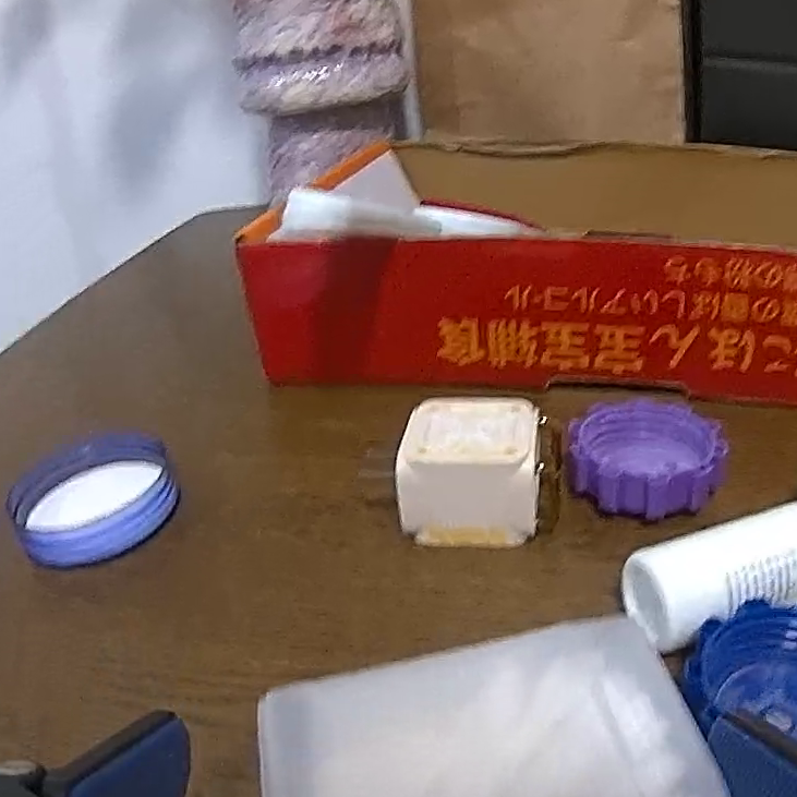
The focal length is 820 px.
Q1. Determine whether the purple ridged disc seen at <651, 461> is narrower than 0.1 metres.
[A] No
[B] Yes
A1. B

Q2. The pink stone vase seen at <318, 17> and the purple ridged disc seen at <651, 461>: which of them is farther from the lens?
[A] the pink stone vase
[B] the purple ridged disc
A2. A

